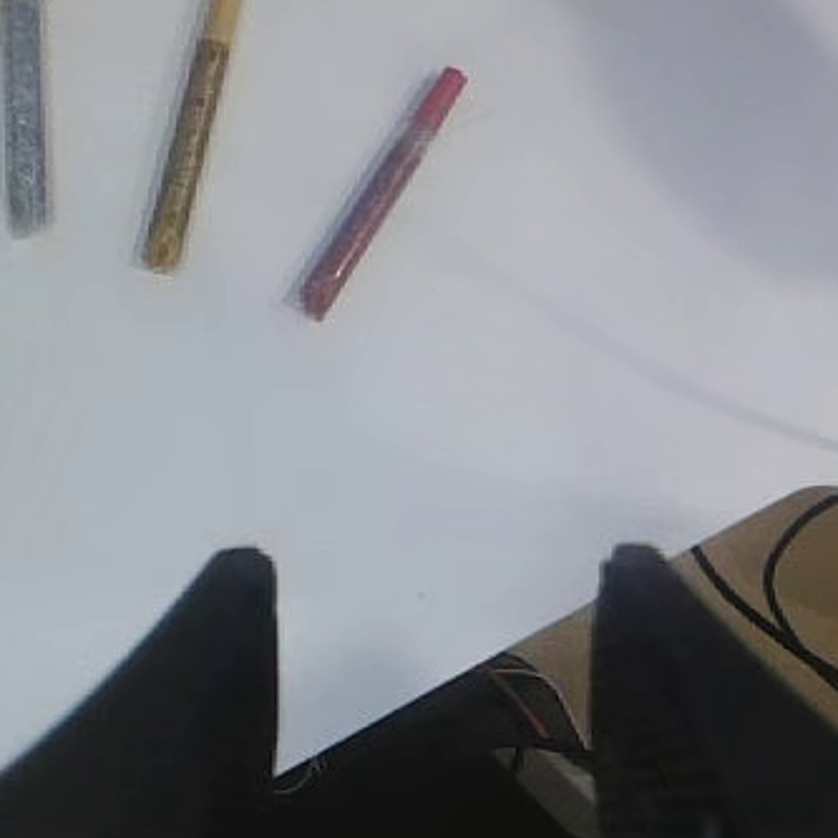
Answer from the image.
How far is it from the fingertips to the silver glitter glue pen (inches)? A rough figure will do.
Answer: 17 in
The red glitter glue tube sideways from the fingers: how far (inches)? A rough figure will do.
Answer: 1 in left
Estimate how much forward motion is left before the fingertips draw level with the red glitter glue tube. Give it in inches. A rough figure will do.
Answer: 15 in
